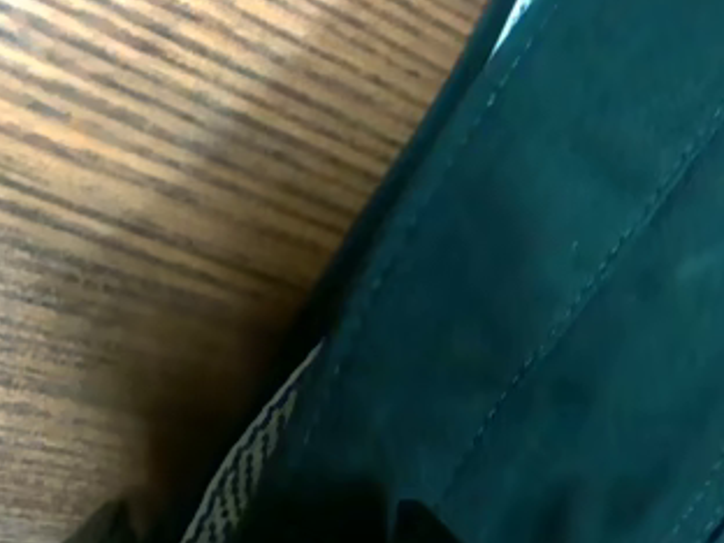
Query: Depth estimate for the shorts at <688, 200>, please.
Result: 130 millimeters
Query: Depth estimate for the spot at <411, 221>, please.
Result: 111 millimeters
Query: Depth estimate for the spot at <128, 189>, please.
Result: 91 millimeters
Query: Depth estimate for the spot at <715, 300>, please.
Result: 138 millimeters
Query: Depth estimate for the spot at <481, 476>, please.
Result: 127 millimeters
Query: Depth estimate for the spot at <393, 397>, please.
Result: 115 millimeters
